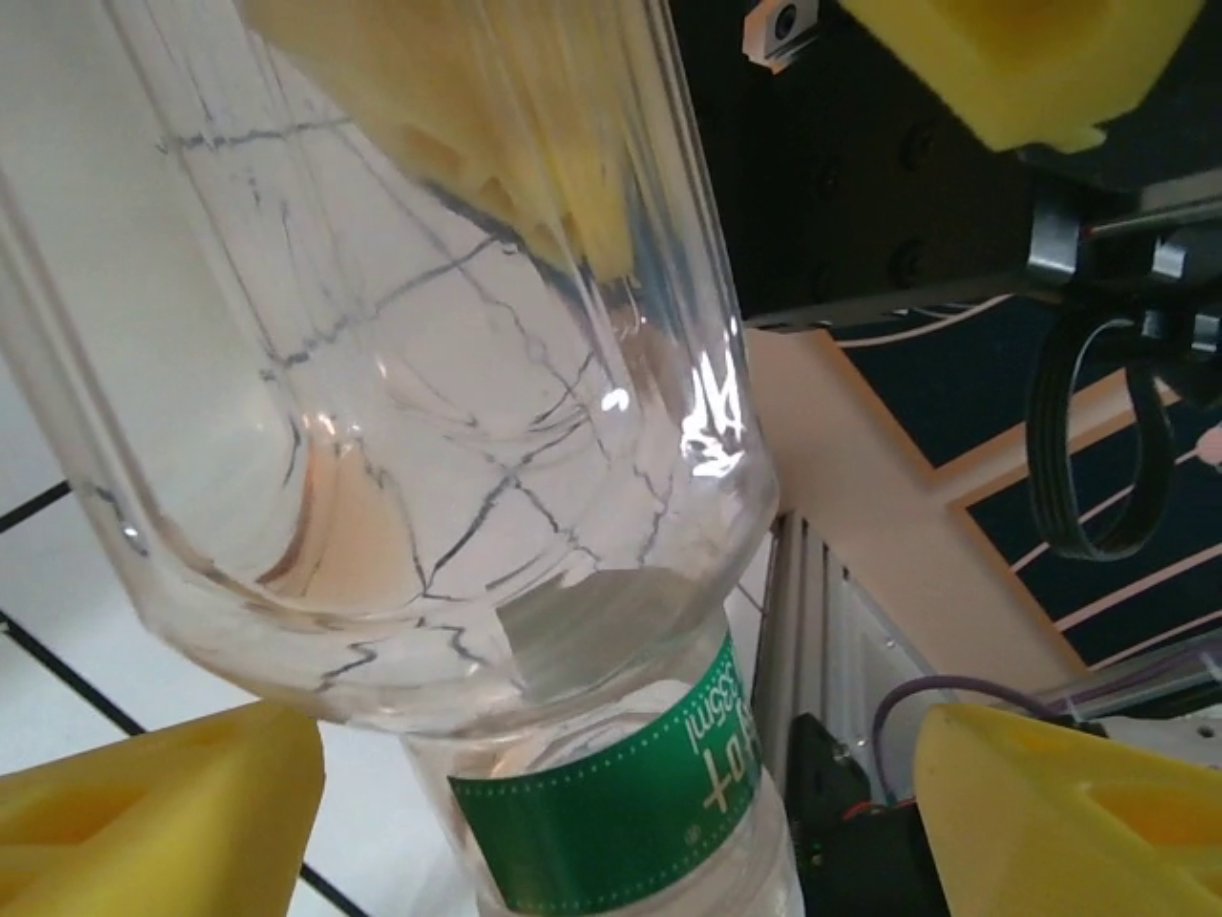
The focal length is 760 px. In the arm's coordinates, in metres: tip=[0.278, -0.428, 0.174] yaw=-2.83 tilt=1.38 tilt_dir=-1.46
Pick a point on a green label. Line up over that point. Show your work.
Green label: at (587, 835)
Spot straight below the gripper: (618, 737)
Gap right in the picture ≈ -0.010 m
Gap up in the picture ≈ -0.016 m
Picture right, in the arm's axes = (cos(yaw), sin(yaw)) = (cos(-2.83), sin(-2.83)) = (-0.952, -0.307)
Picture up, in the arm's axes = (-sin(yaw), cos(yaw)) = (0.307, -0.952)
Move = gap right × picture right + gap up × picture up = -0.010 × (-0.952, -0.307) + (-0.016) × (0.307, -0.952) = (0.005, 0.018) m
New position = tip + move = (0.278, -0.428) + (0.005, 0.018) = (0.283, -0.410) m
Length of the move = √(0.005² + 0.018²) = 0.019 m
Lined up to begin with (within 0.02 m)? 0.019 < 0.02, so yes
